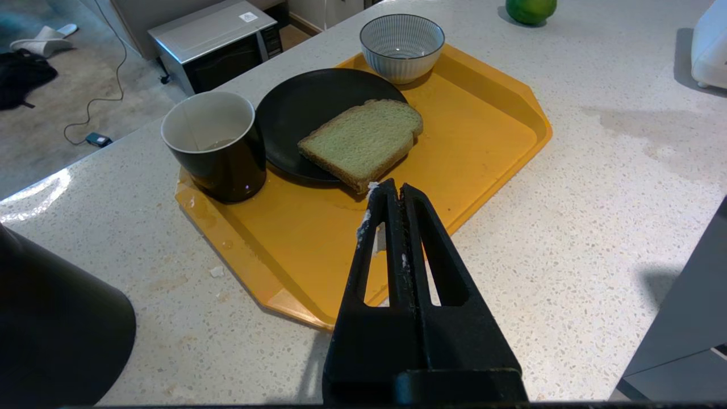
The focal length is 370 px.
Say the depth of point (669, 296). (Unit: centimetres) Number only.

35.8

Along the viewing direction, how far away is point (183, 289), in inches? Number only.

14.4

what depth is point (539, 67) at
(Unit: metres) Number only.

0.565

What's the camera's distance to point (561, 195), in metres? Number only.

0.426

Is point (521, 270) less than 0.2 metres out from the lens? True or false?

False.

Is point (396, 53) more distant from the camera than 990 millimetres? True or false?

False.

